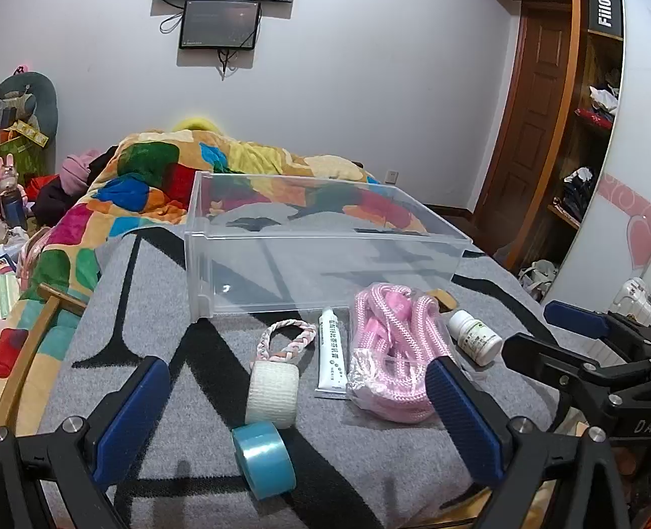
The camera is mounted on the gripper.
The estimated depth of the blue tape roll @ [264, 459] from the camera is 10.9 centimeters.
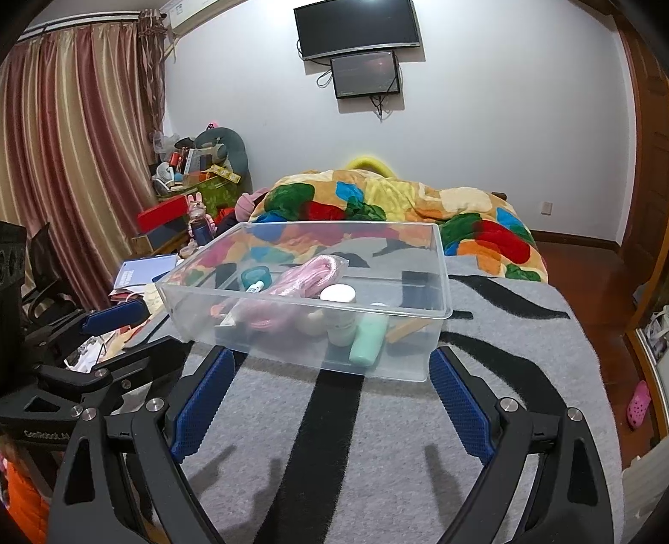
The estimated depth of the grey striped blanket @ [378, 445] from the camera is 14.3 centimeters.
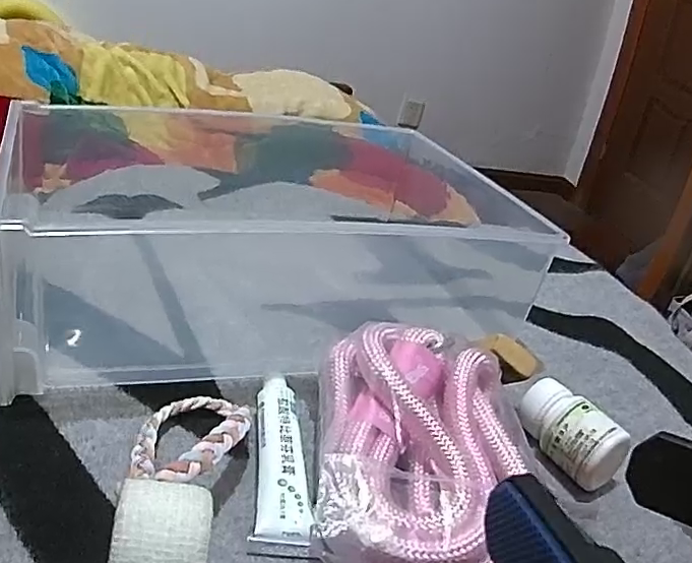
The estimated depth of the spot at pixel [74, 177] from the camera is 33.1 centimeters.
